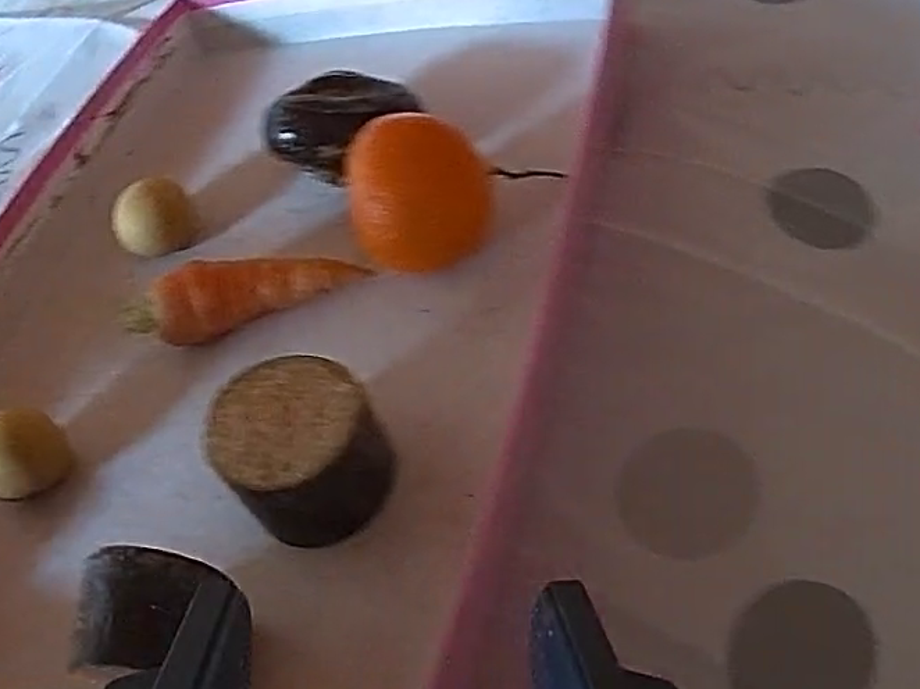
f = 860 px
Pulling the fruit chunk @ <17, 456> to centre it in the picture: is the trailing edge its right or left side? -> Left.
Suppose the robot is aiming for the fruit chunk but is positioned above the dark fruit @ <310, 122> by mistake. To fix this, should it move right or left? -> Left.
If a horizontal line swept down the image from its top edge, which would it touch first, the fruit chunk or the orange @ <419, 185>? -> The orange.
